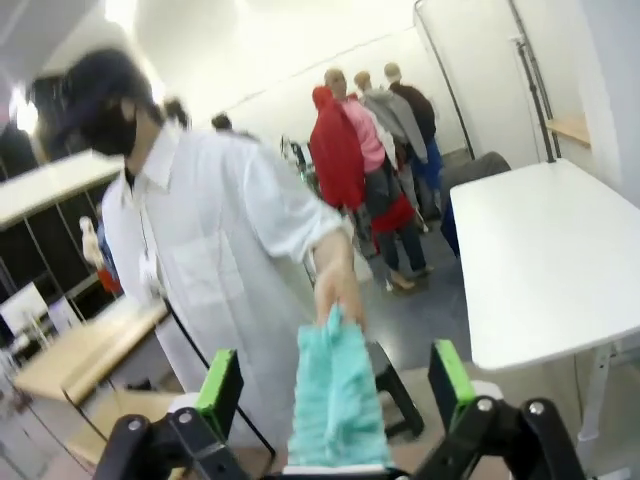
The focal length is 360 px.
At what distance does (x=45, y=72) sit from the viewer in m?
4.387

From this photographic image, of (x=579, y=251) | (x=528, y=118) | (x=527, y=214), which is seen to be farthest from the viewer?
(x=528, y=118)

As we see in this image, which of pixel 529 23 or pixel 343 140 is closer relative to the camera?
pixel 343 140

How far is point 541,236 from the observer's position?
0.866 metres

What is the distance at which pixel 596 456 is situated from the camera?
849mm

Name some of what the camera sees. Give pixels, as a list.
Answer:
- duster (335, 395)

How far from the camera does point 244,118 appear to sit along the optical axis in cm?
513.7

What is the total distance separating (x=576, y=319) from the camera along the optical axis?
0.555 m

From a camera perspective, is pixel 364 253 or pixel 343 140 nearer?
pixel 343 140

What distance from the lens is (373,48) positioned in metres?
4.292

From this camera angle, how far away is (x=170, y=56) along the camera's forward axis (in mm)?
4655

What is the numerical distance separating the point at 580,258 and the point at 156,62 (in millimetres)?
5900

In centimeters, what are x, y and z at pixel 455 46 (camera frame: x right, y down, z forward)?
(128.4, -192.0, 289.0)

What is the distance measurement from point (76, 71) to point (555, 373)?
1.945 m

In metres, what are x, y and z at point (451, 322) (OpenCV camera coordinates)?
(0.793, 0.447, 2.054)

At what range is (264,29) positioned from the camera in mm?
4392

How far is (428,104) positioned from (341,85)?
107.6 cm

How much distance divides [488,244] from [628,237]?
1.356 ft
